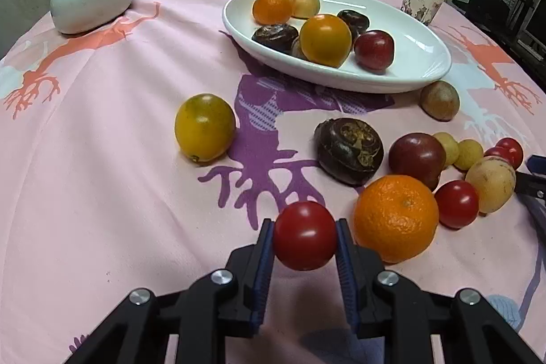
depth from camera for the smooth shiny red tomato
I need it in cm. Round it. -> 10
Does the smooth shiny red tomato stretch wider than 4 centimeters? -> no
